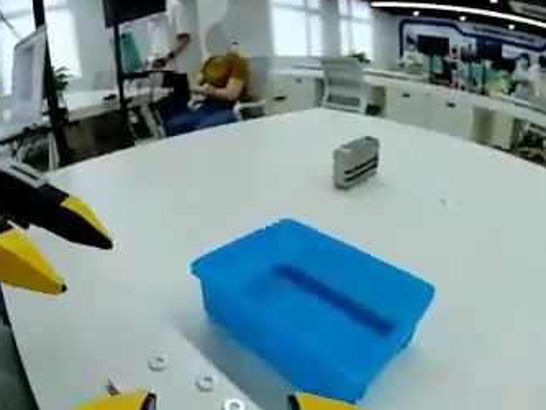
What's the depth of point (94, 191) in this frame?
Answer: 55.8 cm
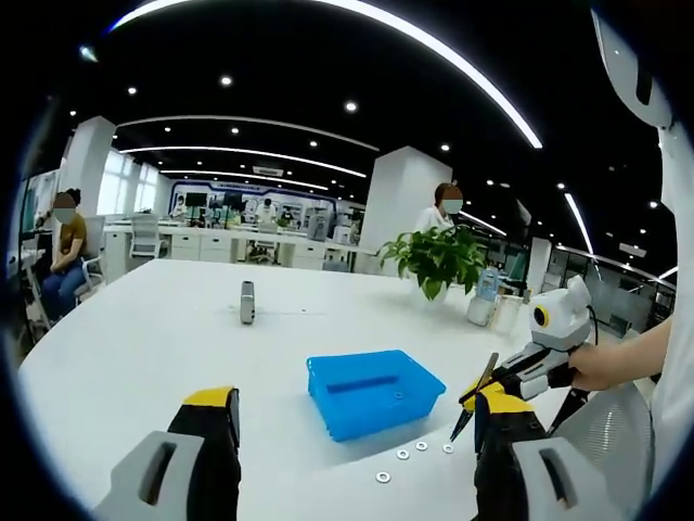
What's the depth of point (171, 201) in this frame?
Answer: 425.6 cm
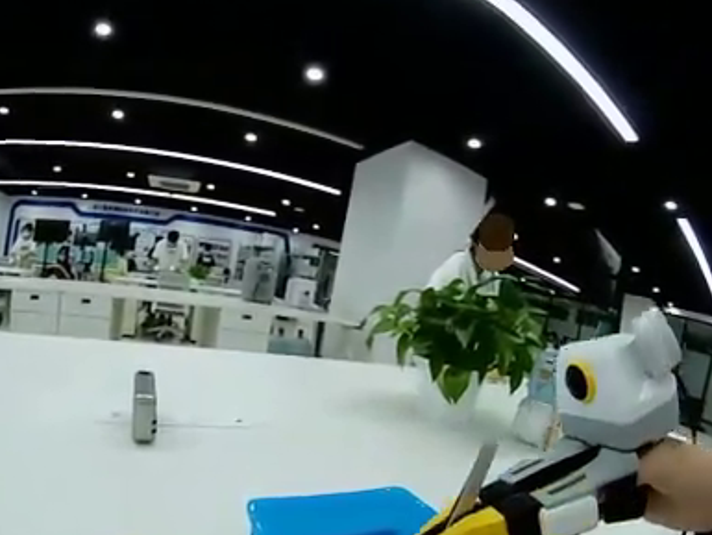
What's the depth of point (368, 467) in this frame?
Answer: 49.1 cm
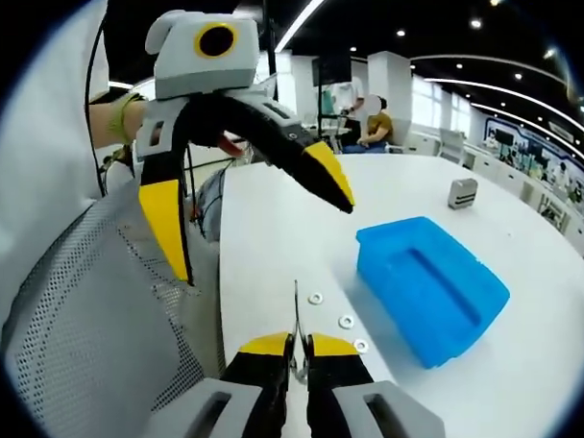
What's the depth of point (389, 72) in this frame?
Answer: 260.7 cm
